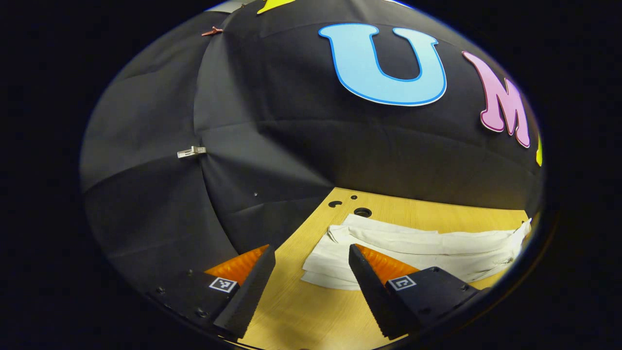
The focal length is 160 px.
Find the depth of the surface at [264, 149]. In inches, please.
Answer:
21.2 inches.
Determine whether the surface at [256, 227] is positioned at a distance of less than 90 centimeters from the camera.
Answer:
Yes.
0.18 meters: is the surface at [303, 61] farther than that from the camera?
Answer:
Yes.
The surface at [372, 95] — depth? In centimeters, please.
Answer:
30.4 centimeters.
